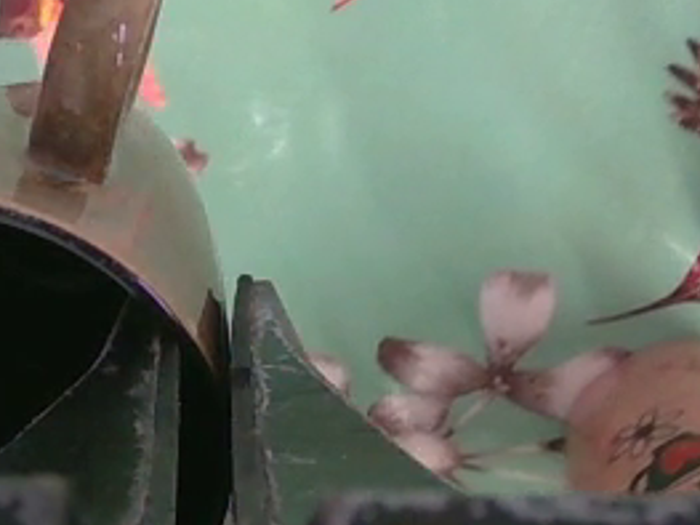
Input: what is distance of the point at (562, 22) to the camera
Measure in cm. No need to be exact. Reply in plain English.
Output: From the lens, the point at (562, 22) is about 23 centimeters away.
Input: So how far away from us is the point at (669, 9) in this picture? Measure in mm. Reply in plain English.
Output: The distance from the camera to the point at (669, 9) is 231 millimeters.
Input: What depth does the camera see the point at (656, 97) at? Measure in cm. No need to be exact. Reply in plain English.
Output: Looking through the camera, the point at (656, 97) is about 24 centimeters away.
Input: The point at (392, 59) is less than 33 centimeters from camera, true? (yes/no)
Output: Yes
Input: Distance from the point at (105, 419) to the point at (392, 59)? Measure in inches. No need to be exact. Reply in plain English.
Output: Between the point at (392, 59) and the point at (105, 419), the distance is 6 inches.
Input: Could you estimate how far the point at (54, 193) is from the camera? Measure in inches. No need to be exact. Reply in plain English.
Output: The distance between the lens and the point at (54, 193) is 5 inches.
